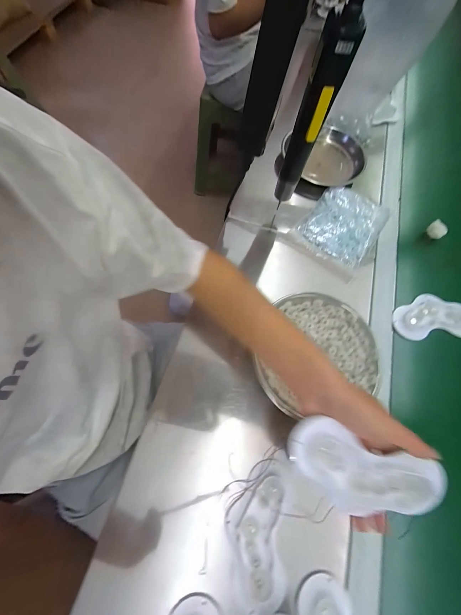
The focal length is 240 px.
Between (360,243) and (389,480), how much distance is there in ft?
1.23

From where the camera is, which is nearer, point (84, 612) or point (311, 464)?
point (311, 464)

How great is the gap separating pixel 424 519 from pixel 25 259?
103.1cm

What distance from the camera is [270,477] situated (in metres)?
0.32

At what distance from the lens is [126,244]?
21.9 cm

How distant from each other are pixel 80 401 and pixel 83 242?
0.26 metres

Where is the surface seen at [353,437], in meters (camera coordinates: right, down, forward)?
(0.118, 0.125, 0.236)

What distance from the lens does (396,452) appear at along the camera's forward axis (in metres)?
0.24

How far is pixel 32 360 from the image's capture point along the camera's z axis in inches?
9.92

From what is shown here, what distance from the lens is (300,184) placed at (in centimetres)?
51.3

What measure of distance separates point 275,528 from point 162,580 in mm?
220

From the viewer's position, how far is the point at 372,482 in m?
0.24

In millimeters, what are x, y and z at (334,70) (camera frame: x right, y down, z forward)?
(108, -247, 255)

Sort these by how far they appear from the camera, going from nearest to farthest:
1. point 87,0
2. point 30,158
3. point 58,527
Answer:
point 30,158, point 58,527, point 87,0

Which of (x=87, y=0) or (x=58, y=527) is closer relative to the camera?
(x=58, y=527)

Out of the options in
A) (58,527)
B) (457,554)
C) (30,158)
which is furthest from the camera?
(457,554)

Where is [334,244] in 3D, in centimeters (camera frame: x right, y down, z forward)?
(19.8, -11.9, 46.4)

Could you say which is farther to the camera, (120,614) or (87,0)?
(87,0)

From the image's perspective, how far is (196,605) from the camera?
0.913 ft

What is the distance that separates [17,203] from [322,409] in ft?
0.96

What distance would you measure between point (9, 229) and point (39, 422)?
293 mm

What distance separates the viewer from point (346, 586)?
29.1 cm

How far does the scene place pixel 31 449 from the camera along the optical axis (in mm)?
357
